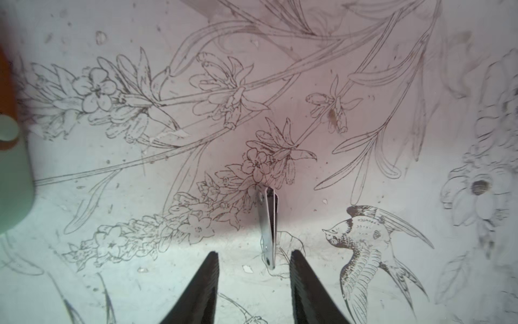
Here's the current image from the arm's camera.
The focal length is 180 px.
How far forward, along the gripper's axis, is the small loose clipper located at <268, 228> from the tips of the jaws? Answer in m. 0.033 m
